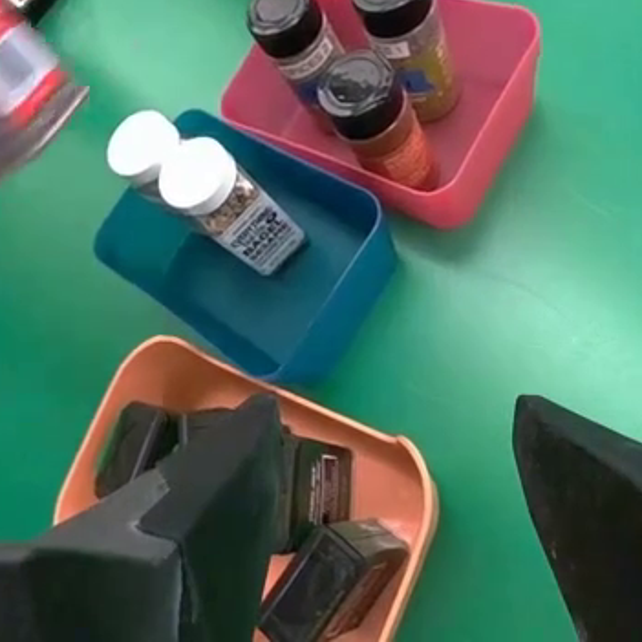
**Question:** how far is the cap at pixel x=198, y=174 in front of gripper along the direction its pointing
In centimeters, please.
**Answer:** 25.0 centimeters

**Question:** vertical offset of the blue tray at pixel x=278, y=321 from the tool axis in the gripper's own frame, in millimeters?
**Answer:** Down 93 millimeters

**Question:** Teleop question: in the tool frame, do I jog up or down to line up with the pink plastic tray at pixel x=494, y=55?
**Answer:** Up

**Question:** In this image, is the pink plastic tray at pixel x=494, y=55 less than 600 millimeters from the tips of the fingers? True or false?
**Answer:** True

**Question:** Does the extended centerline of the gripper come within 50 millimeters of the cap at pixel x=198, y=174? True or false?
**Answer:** False

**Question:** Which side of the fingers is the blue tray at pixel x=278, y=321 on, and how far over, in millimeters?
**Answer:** Left 57 millimeters

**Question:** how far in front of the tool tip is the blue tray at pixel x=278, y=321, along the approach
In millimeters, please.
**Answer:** 291 millimeters

